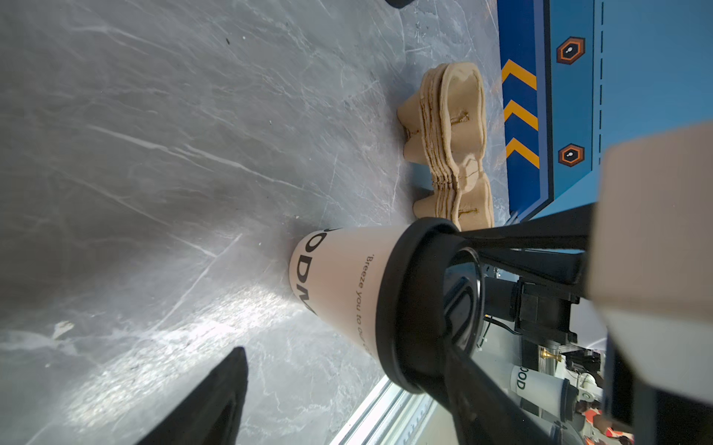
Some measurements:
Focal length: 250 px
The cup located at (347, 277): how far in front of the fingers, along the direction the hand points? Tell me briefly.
48mm in the pointing direction.
